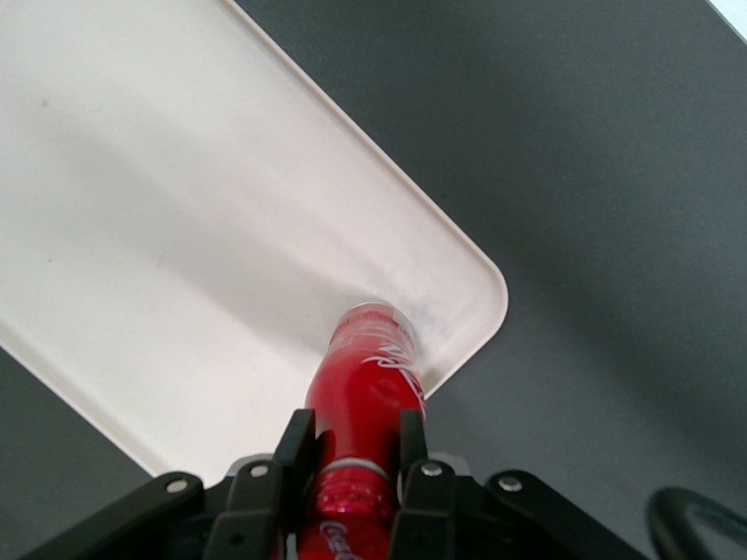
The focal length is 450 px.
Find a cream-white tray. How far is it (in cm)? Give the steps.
Position in the image: (176, 233)
Edge pixels: (36, 375), (322, 92)
Apparent size = sqrt((322 - 36)^2 + (375 - 92)^2) = 402 px
Physical size: about 27.4 cm
Distance = focal length * physical size / apparent size = 450 * 27.4 / 402 = 30.7 cm
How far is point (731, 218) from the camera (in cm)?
29.8
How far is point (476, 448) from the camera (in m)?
0.321
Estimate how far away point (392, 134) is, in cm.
28.7
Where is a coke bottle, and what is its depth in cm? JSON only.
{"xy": [365, 385], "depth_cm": 16.6}
